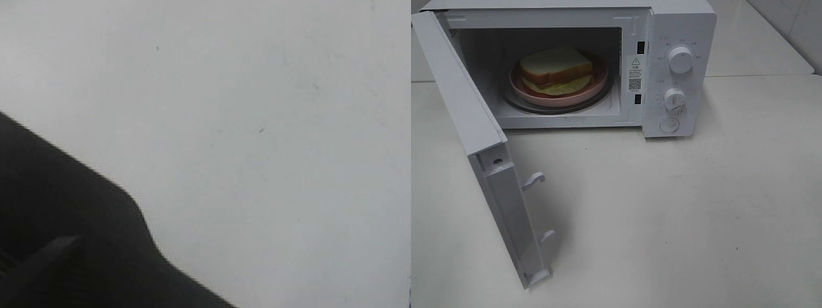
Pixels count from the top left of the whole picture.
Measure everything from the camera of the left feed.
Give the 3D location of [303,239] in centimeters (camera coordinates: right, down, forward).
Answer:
(6.8, 5.9, 36.2)

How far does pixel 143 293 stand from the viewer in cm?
103.0

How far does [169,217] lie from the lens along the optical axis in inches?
14.62

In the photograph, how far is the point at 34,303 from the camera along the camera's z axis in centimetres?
9.5

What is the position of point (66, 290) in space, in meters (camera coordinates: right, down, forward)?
(-0.027, 0.027, 0.108)

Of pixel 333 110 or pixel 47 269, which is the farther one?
pixel 333 110

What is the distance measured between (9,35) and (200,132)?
0.16 meters

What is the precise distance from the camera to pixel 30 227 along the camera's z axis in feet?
3.49

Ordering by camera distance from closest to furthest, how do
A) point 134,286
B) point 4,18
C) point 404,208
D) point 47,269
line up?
1. point 47,269
2. point 404,208
3. point 4,18
4. point 134,286

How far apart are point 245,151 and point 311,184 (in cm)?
5.2

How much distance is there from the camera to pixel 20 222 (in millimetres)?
1067

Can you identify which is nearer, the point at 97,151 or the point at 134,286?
the point at 97,151

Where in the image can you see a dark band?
[39, 189]

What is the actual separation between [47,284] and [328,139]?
30.2cm

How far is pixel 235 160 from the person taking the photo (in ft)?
1.24

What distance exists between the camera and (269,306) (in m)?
0.35

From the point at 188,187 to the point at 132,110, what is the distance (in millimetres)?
69

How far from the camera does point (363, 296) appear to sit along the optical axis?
35.2 centimetres
